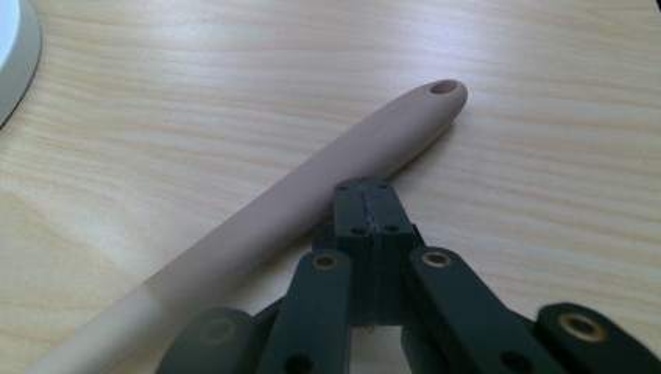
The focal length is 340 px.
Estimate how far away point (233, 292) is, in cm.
8.9
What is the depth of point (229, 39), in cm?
16.0
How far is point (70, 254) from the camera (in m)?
0.109
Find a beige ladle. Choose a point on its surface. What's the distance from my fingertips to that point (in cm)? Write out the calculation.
Where the fingertips would meet: pixel (356, 212), depth ~ 11.2 cm
Beige ladle: pixel (312, 194), depth ~ 9.3 cm
Ahead = object depth - fingertip depth = 9.3 - 11.2 = -1.9 cm
Right of the fingertips ~ -1.4 cm
Down from the fingertips ~ -0.7 cm
Total distance = sqrt(ahead**2 + right**2 + down**2) = sqrt((-1.9)**2 + (-1.4)**2 + (-0.7)**2) = 2.5 cm
